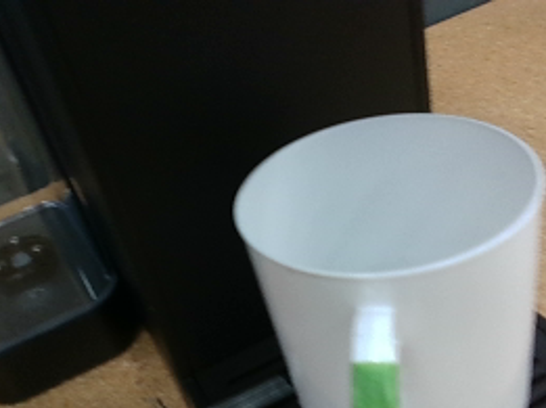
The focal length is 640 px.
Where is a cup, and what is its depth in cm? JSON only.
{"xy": [390, 229], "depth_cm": 19.8}
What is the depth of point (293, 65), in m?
0.191
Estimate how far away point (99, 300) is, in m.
0.283
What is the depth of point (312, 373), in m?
0.162
